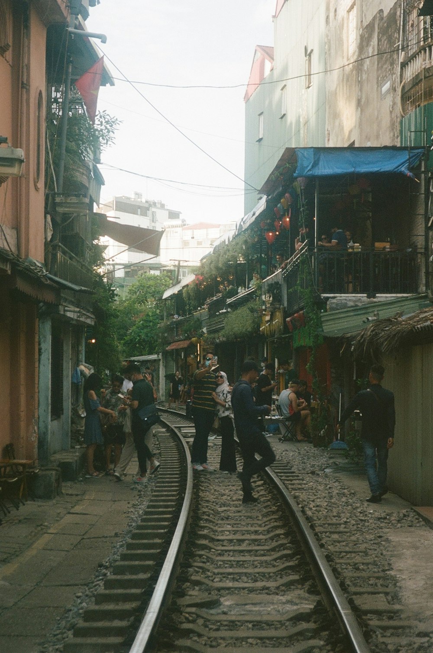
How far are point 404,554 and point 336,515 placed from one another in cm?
204

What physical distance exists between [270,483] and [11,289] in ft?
16.5

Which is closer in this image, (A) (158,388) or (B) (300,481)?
(B) (300,481)

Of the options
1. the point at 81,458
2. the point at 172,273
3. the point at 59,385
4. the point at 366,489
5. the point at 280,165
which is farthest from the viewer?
the point at 172,273

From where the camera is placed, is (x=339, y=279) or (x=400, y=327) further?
(x=339, y=279)

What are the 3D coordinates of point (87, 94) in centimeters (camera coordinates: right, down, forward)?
(-312, -560, 1898)

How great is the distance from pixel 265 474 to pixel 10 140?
6.84 meters

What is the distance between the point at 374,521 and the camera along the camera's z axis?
9523 mm

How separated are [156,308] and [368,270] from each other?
43.7 metres

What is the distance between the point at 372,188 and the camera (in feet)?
66.4

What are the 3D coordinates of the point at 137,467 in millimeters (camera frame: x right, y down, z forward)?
(-1566, 2813, 15664)

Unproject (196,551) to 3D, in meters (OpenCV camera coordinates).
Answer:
(-0.20, 2.22, 7.73)

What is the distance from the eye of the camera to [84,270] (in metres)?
22.2

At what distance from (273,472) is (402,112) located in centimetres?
1031

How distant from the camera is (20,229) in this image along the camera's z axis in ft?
42.4

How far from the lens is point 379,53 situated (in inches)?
851

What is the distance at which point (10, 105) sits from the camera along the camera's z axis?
1270 centimetres

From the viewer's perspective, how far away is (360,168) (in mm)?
18141

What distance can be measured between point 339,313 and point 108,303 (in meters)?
9.48

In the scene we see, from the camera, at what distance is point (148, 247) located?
75.9ft

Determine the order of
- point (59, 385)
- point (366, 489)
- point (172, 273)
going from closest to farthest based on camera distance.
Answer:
1. point (366, 489)
2. point (59, 385)
3. point (172, 273)

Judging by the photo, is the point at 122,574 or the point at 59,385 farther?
the point at 59,385

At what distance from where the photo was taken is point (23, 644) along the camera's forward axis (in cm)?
532
